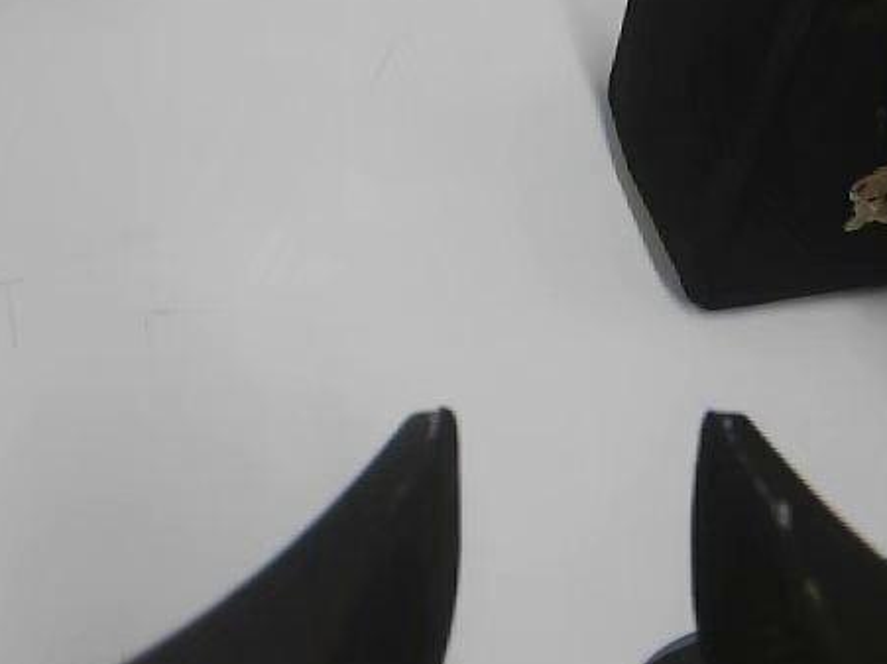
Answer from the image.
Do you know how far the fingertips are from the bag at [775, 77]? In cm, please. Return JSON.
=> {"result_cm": 16.9}
